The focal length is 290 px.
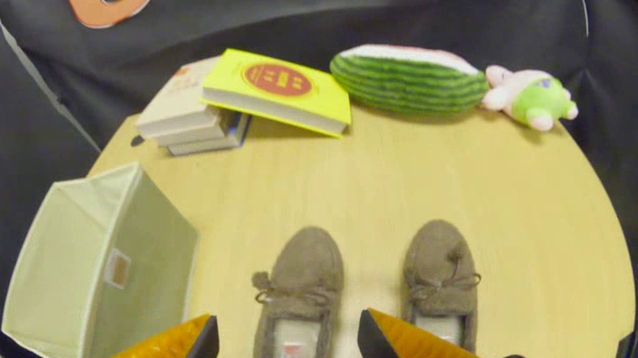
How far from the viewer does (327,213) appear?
1.322 feet

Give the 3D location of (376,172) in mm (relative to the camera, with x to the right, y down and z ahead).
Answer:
(87, -12, 438)

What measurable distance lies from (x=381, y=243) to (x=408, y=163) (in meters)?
0.157

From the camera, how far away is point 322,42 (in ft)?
2.191

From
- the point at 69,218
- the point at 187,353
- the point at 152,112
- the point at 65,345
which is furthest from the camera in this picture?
the point at 152,112

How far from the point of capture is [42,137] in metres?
0.662

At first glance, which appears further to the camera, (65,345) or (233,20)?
(233,20)

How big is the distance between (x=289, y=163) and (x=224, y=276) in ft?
0.766

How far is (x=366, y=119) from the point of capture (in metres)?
0.533

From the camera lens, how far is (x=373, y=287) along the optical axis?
31.6 centimetres

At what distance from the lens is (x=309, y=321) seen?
240 mm

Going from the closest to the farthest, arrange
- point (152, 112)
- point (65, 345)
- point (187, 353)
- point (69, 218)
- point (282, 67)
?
point (187, 353) → point (65, 345) → point (69, 218) → point (152, 112) → point (282, 67)

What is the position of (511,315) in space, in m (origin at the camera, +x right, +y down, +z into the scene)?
(0.230, 0.168, 0.248)

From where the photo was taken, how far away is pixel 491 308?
0.262 metres

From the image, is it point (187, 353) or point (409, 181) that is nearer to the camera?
point (187, 353)

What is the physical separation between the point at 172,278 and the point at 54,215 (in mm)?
222

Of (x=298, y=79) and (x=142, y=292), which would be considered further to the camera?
(x=298, y=79)

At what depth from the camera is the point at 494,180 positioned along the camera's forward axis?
1.254 feet

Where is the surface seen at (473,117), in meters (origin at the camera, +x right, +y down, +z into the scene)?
(0.290, -0.138, 0.486)

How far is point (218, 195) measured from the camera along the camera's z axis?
1.537 ft

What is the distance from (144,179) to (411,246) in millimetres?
312

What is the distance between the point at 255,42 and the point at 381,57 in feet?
1.254

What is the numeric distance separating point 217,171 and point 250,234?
0.176m
